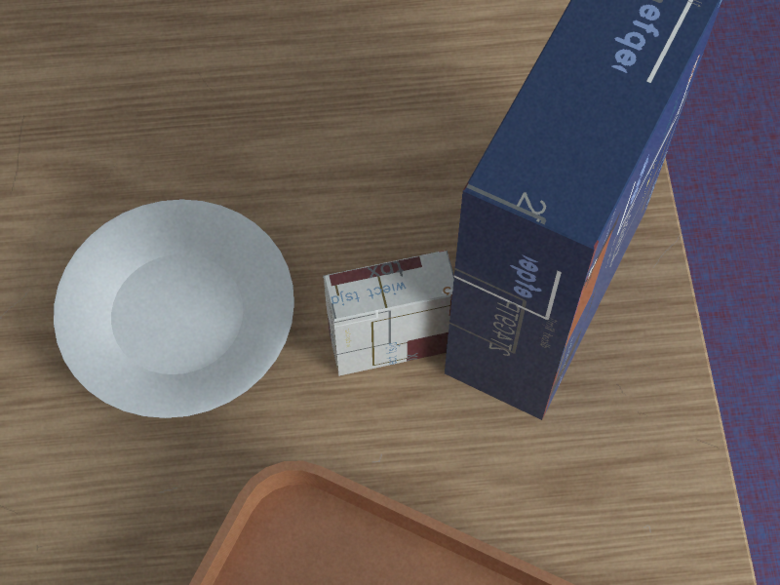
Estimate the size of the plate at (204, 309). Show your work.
Real size ≈ 14.0 cm
Edge pixels: (54, 309), (292, 309)
Size in pixels = 292 - 54 = 238 px
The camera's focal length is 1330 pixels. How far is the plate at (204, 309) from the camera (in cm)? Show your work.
Distance = focal length * real size / size in pixels = 1330 * 14.0 / 238 = 78.2 cm
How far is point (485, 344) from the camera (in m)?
0.713
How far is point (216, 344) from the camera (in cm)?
78.3
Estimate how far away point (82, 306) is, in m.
0.785
